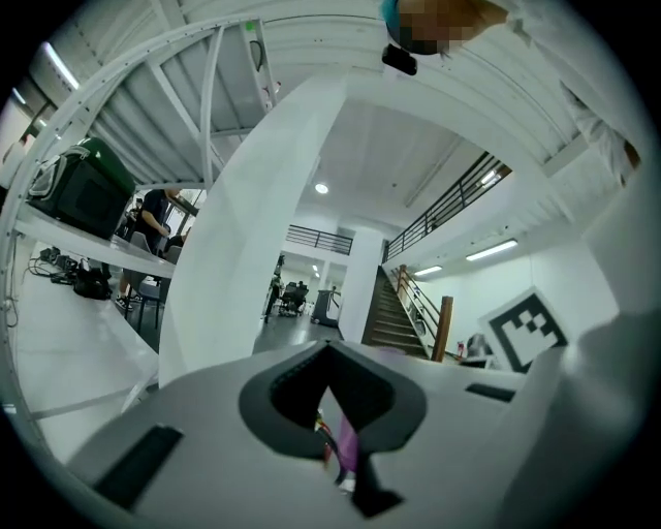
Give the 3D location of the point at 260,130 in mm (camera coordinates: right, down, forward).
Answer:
(-259, -511, 460)

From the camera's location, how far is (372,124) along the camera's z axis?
10.350 ft

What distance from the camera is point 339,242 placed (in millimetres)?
6091

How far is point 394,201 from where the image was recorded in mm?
5594

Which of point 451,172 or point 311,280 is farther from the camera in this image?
point 311,280

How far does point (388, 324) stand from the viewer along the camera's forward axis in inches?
110.30

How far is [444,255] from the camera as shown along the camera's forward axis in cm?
322.6

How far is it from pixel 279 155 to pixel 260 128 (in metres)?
0.192

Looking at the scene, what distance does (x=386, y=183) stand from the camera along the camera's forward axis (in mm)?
4861

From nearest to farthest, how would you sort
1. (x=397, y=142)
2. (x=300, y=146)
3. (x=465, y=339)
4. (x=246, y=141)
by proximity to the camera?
(x=246, y=141)
(x=300, y=146)
(x=465, y=339)
(x=397, y=142)

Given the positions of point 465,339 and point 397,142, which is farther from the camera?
point 397,142

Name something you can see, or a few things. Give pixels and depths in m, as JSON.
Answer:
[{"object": "pillar", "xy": [259, 208], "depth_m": 0.431}]

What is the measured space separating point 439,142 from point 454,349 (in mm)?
5201

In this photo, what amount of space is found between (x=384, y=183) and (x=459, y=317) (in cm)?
464.0

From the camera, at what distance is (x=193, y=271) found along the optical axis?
33.9cm

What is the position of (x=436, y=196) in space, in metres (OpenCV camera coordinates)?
(3.645, -2.296, 4.447)

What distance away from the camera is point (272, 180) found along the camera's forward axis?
42.9 cm

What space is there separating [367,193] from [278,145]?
5.882 m
